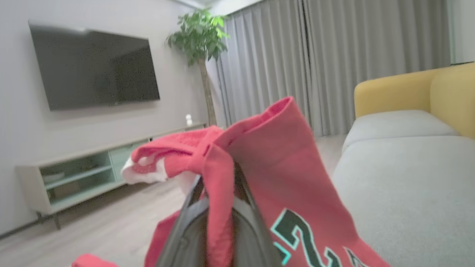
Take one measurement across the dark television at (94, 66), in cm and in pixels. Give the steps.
True size ≈ 70.1 cm
Opposite edges: (91, 31), (98, 104)
Apparent size = √((98 − 91)² + (104 − 31)²) = 73 px
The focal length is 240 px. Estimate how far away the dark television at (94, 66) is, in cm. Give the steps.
Distance = focal length × true size / apparent size = 240 × 70.1 / 73 = 230.5 cm
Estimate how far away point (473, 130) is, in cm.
113.1
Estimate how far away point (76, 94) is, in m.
2.122
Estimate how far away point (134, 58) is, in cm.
264.7
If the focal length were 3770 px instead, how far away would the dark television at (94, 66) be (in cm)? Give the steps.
Distance = focal length × true size / apparent size = 3770 × 70.1 / 73 = 3620.2 cm
